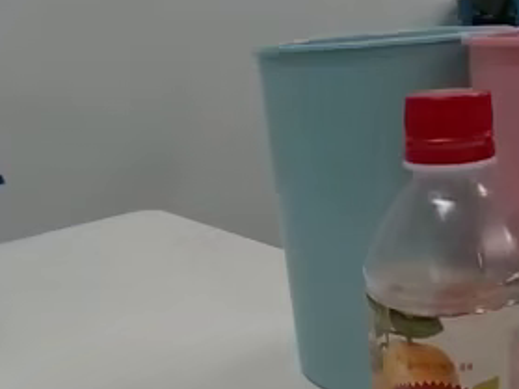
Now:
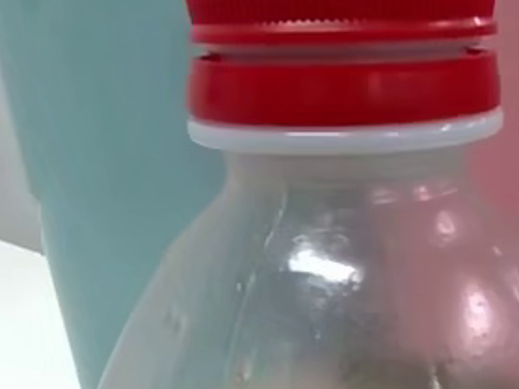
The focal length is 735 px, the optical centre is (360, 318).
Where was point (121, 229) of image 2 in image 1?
[333, 206]
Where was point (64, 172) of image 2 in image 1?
[303, 173]
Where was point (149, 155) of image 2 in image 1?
[352, 165]
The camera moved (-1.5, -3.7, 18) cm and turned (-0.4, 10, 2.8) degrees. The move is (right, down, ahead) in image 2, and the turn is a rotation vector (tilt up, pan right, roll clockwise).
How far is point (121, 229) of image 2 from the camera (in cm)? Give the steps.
Match in image 1: (333, 206)
Lens distortion: small
With the camera's turn undone = (333, 206) rotated by (0.4, -10, -2.8) degrees = (197, 203)
Disparity in x = 197 - 121 = 76 px
Pixels from centre = 197 - 360 = -163 px
Depth = (focal length * move right - pixels from centre * move ahead) / disparity = (735 * (-1.5) - (-163) * 18) / 76 = (-1102.5 - (-2934)) / 76 = 1831.5 / 76 = 24.1 cm
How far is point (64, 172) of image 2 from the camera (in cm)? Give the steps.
Match in image 1: (303, 173)
Lens distortion: small
With the camera's turn undone = (303, 173) rotated by (0.4, -10, -2.8) degrees = (163, 169)
Disparity in x = 163 - 64 = 99 px
Pixels from centre = 163 - 360 = -197 px
Depth = (focal length * move right - pixels from centre * move ahead) / disparity = (735 * (-1.5) - (-197) * 18) / 99 = (-1102.5 - (-3546)) / 99 = 2443.5 / 99 = 24.7 cm
